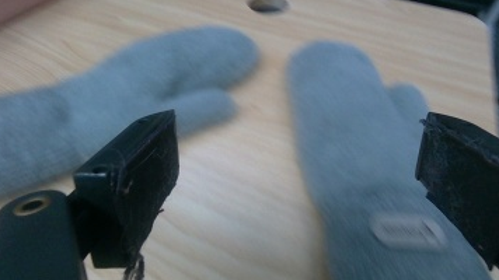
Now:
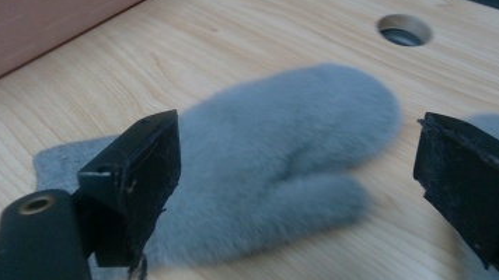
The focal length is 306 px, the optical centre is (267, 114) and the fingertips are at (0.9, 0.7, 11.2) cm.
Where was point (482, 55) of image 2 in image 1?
[322, 14]
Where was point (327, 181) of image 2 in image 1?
[202, 94]
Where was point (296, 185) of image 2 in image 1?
[180, 99]
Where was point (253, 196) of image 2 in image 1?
[146, 105]
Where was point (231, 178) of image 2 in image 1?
[129, 95]
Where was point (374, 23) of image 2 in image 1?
[245, 0]
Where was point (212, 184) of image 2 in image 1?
[114, 101]
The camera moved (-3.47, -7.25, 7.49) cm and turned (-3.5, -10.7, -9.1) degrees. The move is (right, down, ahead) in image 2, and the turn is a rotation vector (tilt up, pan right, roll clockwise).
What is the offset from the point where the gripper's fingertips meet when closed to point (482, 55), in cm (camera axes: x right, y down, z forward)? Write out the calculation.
In image 1: (322, 14)
Lens distortion: small
Corrected for the turn = (322, 14) rotated by (3.5, 10.7, 9.1) degrees = (404, 2)
Shift in x = 404 − 482 = -78 px
Pixels from centre = 404 − 267 = 137 px
Depth = (focal length × move right − pixels from centre × move ahead) ÷ shift = (306 × (-3.47) − 137 × 7.49) ÷ (-78) = (-1061.82 − 1026.13) ÷ (-78) = -2087.95 ÷ (-78) = 26.8 cm
Right of the camera ≈ 19.1 cm
Down from the camera ≈ -5.3 cm
From the fingertips = (right, down, depth) − fingertips = (19.1, -5.3, 26.8) − (0.9, 0.7, 11.2) = (18.2, -6.0, 15.6) cm
Between the fingers? no
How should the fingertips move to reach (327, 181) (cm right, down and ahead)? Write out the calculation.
In image 1: (202, 94)
Lens distortion: small
Corrected for the turn = (202, 94) rotated by (3.5, 10.7, 9.1) degrees = (265, 70)
Shift in y = 70 − 181 = -111 px
Pixels from centre = 70 − 114 = -44 px
Depth = (focal length × move down − pixels from centre × move ahead) ÷ shift = (306 × (-7.25) − (-44) × 7.49) ÷ (-111) = (-2218.5 − (-329.56)) ÷ (-111) = -1888.94 ÷ (-111) = 17.0 cm
Right of the camera = (x − centre x) × depth ÷ focal length = (327 − 267) × 17.0 ÷ 306 = 3.3 cm
Down from the camera = (y − centre y) × depth ÷ focal length = (181 − 114) × 17.0 ÷ 306 = 3.7 cm
From the fingertips = (right, down, depth) − fingertips = (3.3, 3.7, 17.0) − (0.9, 0.7, 11.2) = (2.4, 3.0, 5.8) cm
Between the fingers? no
